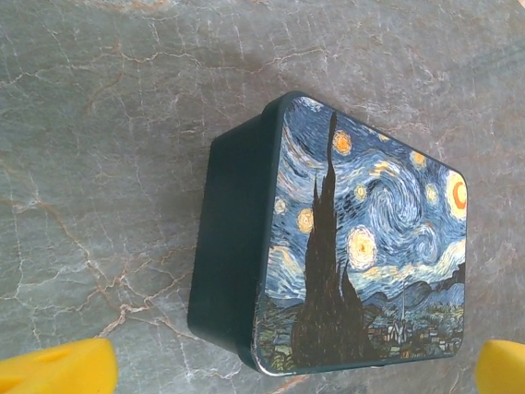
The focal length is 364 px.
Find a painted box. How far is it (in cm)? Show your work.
Position in the image: (369, 240)
Endpoints: (324, 371), (331, 106)
Size in the image = √((331 − 324)² + (371 − 106)²) = 265 px
Real size ≈ 12.8 cm
Depth = focal length × real size / size in the image = 364 × 12.8 / 265 = 17.6 cm
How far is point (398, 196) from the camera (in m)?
0.211
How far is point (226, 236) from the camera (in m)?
0.181
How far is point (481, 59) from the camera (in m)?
0.471
